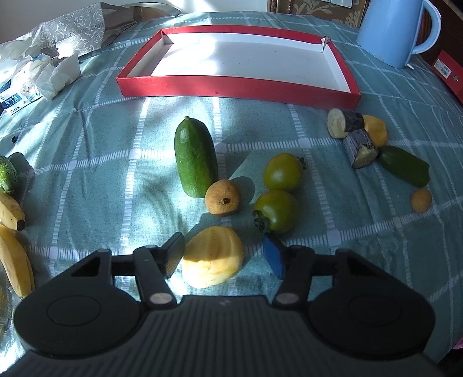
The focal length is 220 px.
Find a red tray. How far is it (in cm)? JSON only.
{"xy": [237, 87], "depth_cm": 23.0}
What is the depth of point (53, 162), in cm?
21.3
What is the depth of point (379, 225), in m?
0.171
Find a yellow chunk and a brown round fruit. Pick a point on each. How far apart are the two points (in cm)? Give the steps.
Yellow chunk: pixel (376, 130), depth ≈ 20.2 cm
Brown round fruit: pixel (223, 197), depth ≈ 16.3 cm
Offset in the image plane ≈ 19.4 cm
Depth offset = 20.2 - 16.3 = 3.9 cm
Total distance = √(offset in the image plane² + depth offset²) = √(19.4² + 3.9²) = 19.8 cm
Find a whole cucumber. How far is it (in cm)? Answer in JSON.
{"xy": [195, 159], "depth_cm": 15.5}
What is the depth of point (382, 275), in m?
0.061
